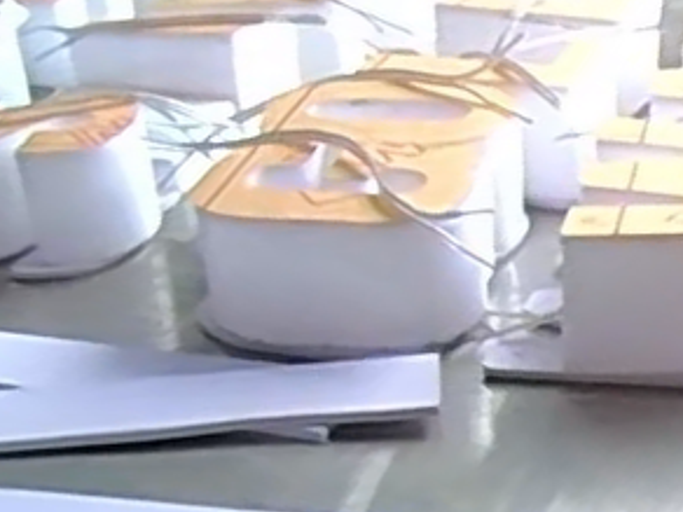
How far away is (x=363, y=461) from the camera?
376 millimetres

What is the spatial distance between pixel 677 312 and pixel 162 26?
27.5cm

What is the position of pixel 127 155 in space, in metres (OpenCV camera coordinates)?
(-0.071, -0.033, 0.486)

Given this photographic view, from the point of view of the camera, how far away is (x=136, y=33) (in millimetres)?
570

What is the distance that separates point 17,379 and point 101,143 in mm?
94

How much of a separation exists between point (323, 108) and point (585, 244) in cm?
13.5

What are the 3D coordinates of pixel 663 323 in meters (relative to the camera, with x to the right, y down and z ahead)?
(0.086, 0.018, 0.385)

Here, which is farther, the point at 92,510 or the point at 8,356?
the point at 8,356

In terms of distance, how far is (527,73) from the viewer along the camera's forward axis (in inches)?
19.42

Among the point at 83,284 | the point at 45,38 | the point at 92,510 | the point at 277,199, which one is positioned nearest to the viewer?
the point at 92,510

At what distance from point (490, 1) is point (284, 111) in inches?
4.87

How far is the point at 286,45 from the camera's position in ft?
1.907

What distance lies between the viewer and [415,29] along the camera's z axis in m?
0.621

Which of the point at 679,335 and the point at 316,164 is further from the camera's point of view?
the point at 316,164

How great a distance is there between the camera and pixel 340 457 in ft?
1.252

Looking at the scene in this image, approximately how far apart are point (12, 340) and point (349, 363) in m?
0.111

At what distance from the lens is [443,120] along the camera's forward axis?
0.469 meters

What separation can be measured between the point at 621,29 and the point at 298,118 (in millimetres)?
140

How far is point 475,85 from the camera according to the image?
48.1 centimetres

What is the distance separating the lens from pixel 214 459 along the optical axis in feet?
1.267

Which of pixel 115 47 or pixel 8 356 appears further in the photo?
pixel 115 47

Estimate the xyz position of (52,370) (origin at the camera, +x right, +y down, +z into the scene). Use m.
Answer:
(-0.084, 0.033, 0.426)

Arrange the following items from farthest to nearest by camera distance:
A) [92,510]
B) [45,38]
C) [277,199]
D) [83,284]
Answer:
[45,38], [83,284], [277,199], [92,510]
